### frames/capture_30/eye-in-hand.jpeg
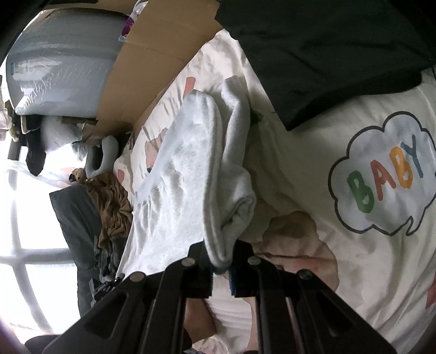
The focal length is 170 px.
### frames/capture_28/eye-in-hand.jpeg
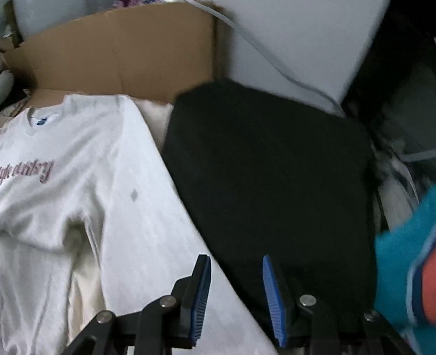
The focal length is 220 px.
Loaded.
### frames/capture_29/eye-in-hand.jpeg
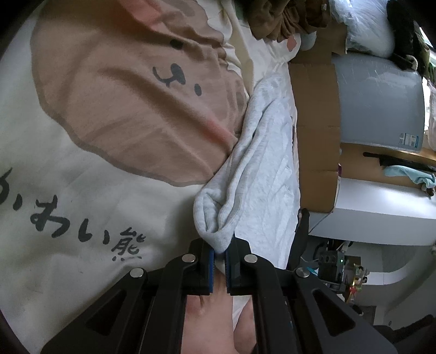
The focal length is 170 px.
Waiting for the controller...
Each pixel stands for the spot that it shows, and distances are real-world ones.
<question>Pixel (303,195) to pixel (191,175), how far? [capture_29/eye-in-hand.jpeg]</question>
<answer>About 76.4 cm.</answer>
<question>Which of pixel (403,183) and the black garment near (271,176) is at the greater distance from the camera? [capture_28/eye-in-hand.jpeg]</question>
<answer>Pixel (403,183).</answer>
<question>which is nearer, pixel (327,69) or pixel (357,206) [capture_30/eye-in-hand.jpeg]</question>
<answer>Pixel (327,69).</answer>
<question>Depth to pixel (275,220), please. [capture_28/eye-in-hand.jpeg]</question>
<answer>About 21.3 cm.</answer>
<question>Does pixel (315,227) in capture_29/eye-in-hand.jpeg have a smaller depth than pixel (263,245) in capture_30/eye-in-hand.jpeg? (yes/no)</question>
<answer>No.</answer>
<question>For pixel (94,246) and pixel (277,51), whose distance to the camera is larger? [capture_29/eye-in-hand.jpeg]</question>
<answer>Pixel (277,51).</answer>
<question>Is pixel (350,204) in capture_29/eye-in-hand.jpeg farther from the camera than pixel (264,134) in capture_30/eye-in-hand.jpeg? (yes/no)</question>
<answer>Yes.</answer>
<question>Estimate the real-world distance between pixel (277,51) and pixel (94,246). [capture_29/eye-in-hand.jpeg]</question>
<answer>About 45.8 cm.</answer>
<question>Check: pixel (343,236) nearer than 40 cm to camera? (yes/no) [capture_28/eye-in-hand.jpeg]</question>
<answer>Yes.</answer>
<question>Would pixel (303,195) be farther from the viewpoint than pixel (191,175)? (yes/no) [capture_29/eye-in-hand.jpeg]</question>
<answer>Yes.</answer>
